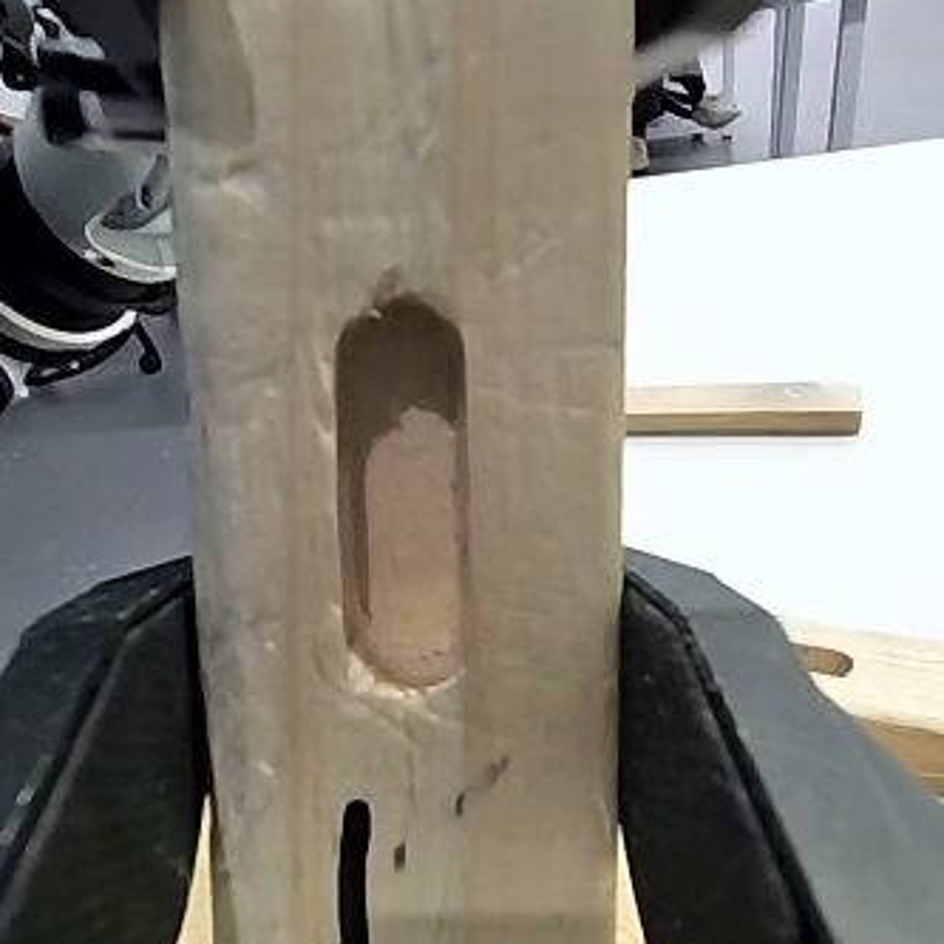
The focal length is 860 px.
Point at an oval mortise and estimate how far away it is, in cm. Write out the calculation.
Position in the image: (406, 491)
Endpoints: (401, 299), (401, 687)
Span in pixels = 687 − 299 = 388 px
Physical span ≈ 3.6 cm
Depth = focal length × physical span / span in pixels = 860 × 3.6 / 388 = 8.0 cm
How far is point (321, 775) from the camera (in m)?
0.08
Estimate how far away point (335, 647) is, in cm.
7.9
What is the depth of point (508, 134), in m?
0.07
